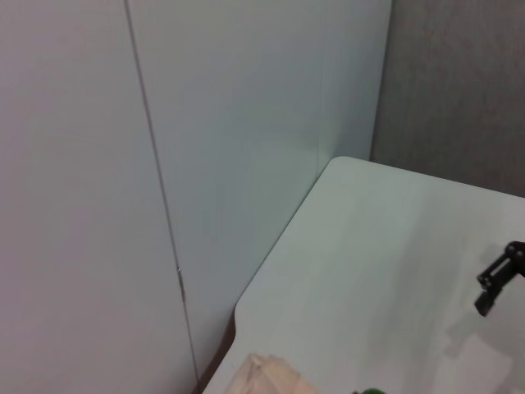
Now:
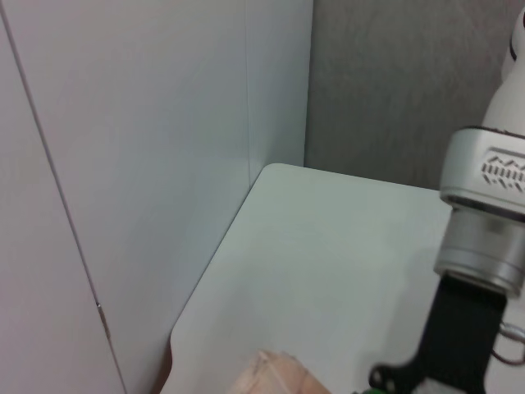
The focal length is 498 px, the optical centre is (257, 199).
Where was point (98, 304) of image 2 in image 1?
[178, 268]
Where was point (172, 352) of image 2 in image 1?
[236, 324]
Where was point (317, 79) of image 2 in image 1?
[390, 76]
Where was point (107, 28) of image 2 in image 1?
[206, 19]
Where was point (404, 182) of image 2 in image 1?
[473, 184]
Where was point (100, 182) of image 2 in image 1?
[189, 158]
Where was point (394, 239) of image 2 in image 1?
[459, 237]
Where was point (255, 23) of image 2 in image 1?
[335, 18]
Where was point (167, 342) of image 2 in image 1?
[232, 314]
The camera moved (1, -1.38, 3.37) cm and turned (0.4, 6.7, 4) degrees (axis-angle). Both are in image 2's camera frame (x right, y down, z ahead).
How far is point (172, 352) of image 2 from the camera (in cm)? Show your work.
In image 1: (236, 324)
Lens distortion: small
Without the rotation = (236, 324) rotated by (-0.4, -6.7, -4) degrees = (186, 332)
Disparity in y = 332 - 352 = -20 px
Pixels from centre = 332 - 199 = 133 px
Depth = (focal length · move down - pixels from centre · move ahead) / disparity = (498 · (-1.38) - 133 · 3.37) / (-20) = (-687.24 - 448.21) / (-20) = -1135.45 / (-20) = 56.8 cm
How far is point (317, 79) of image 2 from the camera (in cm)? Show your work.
In image 1: (390, 76)
Lens distortion: small
Without the rotation = (390, 76) rotated by (-0.4, -6.7, -4) degrees = (321, 76)
Disparity in x = 321 - 317 = 4 px, too small to triangulate
Depth by eye ≈ 98.4 cm
